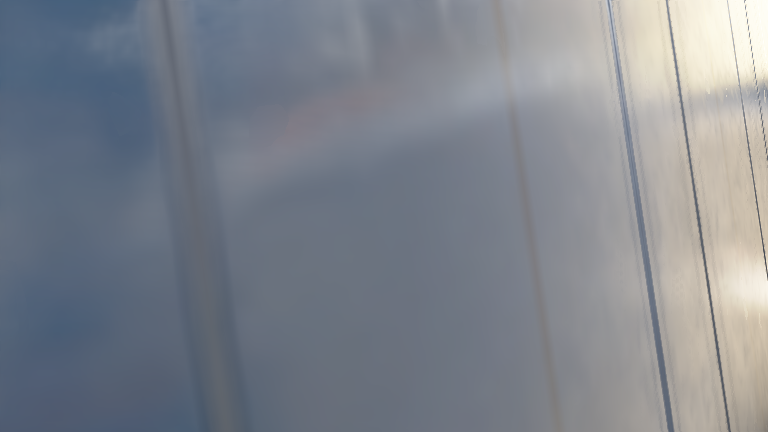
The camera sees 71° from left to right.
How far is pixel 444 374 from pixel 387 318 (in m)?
0.041

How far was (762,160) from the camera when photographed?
895 millimetres

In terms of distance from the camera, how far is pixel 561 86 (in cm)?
33.1

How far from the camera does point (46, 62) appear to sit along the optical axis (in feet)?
0.404

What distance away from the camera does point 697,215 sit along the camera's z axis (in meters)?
0.542

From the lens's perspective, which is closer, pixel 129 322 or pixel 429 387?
pixel 129 322

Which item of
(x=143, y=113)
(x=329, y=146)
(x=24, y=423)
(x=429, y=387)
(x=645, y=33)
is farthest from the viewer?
(x=645, y=33)

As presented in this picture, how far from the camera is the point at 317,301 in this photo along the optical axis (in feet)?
0.569

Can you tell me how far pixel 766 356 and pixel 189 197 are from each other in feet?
2.781

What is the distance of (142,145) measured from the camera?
13.7cm

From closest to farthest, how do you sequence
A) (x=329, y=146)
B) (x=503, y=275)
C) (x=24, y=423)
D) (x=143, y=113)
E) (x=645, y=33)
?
(x=24, y=423) < (x=143, y=113) < (x=329, y=146) < (x=503, y=275) < (x=645, y=33)

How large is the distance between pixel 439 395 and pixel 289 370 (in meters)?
0.076

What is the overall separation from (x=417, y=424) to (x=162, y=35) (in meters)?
0.158

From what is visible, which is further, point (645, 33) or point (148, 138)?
point (645, 33)

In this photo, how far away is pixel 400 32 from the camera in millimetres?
220

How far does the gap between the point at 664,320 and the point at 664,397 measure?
59mm

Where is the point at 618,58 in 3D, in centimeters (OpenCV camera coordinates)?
(18.2, -12.2, 41.6)

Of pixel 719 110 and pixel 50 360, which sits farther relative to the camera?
pixel 719 110

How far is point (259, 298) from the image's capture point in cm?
15.8

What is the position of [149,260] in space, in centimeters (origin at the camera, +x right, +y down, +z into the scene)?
(-5.9, 1.1, 13.5)

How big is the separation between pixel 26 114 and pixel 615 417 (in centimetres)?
34.8

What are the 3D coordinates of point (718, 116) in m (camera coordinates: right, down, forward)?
(0.419, -0.125, 0.670)

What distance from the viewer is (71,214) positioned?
12.3 centimetres
